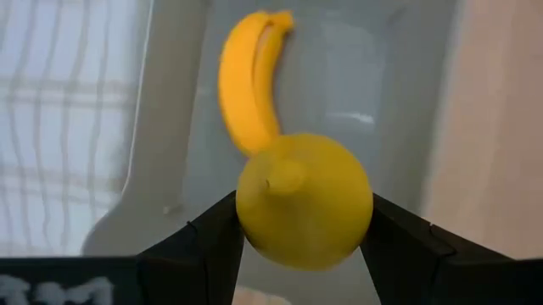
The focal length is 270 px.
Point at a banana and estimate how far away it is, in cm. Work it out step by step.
Pixel: (253, 45)
Endpoints: (218, 77), (272, 84)
Span in the image = sqrt((272 - 218)^2 + (84 - 77)^2) = 54 px
Physical span: about 3.3 cm
Distance = focal length * physical span / span in the image = 270 * 3.3 / 54 = 16.5 cm
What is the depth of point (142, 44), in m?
0.179
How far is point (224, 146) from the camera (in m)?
0.185
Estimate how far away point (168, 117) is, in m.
0.180
